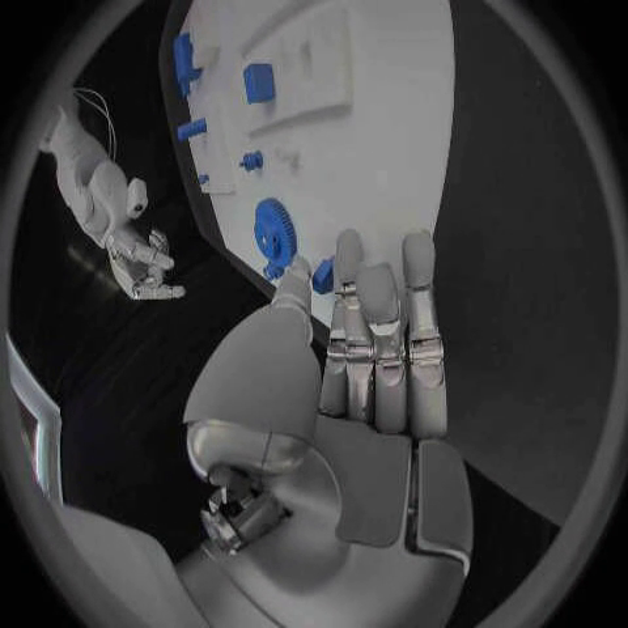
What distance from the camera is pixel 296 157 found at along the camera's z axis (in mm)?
124

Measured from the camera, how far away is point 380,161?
0.291 ft

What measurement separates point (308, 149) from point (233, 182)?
0.137m

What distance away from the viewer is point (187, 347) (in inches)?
30.63

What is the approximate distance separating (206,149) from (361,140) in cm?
25.8

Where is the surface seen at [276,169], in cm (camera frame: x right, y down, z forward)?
(-3.7, -10.6, 14.3)

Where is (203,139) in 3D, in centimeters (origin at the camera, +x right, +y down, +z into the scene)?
(-17.5, -21.5, 19.3)

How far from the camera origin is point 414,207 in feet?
0.296

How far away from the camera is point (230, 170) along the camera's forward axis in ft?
0.617

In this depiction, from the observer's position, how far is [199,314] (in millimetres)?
913

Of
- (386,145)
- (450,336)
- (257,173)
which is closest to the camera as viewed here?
(386,145)

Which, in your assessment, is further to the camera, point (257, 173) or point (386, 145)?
point (257, 173)

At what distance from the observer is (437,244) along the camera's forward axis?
0.093 metres

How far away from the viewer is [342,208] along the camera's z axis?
125 mm

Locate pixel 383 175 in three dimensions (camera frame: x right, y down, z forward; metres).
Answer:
(0.041, -0.066, 0.092)

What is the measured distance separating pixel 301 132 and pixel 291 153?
0.019 meters

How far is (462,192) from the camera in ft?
0.221

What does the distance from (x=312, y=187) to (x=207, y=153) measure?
0.708ft

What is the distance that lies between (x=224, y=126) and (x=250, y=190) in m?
0.079

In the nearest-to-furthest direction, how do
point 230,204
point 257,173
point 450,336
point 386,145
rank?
1. point 386,145
2. point 450,336
3. point 257,173
4. point 230,204

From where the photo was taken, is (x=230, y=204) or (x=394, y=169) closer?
(x=394, y=169)

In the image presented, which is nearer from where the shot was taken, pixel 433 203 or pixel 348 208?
pixel 433 203

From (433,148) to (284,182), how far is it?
12.4 centimetres
